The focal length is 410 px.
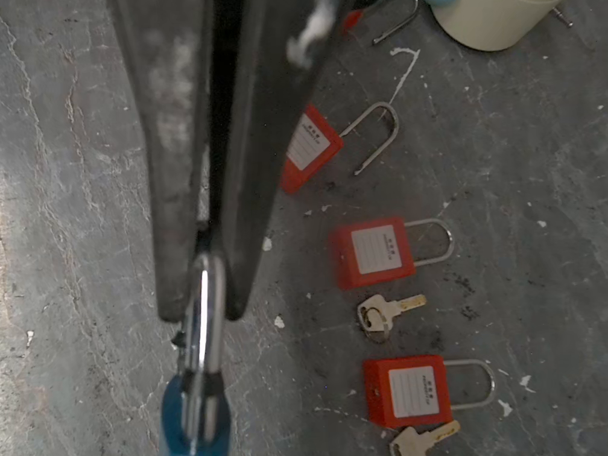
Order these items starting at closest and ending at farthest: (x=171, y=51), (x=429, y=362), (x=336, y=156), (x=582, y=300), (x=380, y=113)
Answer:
(x=171, y=51), (x=429, y=362), (x=336, y=156), (x=380, y=113), (x=582, y=300)

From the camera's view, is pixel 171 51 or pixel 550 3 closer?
pixel 171 51

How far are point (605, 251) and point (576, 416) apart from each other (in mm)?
120

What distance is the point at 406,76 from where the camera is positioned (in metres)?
0.361

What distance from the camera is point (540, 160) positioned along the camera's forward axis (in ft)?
1.268

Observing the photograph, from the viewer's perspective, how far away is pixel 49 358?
0.213 meters

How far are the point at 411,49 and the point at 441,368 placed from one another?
22.9cm

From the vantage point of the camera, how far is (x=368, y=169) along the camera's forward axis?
329mm

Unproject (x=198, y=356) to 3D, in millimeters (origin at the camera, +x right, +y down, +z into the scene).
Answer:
(-19, 21, 68)

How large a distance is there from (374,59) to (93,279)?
10.38 inches

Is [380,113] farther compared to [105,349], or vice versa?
[380,113]

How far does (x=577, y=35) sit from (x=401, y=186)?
0.211 m

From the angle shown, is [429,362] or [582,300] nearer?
[429,362]

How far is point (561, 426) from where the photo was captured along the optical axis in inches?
13.22

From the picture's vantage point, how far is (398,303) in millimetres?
309

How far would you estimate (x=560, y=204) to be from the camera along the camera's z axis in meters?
0.383

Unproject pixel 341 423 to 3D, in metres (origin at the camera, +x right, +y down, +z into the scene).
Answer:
(0.022, 0.121, 0.275)

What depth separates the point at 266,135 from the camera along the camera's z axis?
0.069 m

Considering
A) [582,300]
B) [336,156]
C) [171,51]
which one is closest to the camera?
[171,51]

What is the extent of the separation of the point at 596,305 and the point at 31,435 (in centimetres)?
40.7

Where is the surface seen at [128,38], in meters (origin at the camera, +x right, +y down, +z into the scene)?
(-0.026, -0.026, 0.059)

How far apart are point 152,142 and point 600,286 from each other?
0.396m

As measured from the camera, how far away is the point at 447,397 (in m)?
0.285
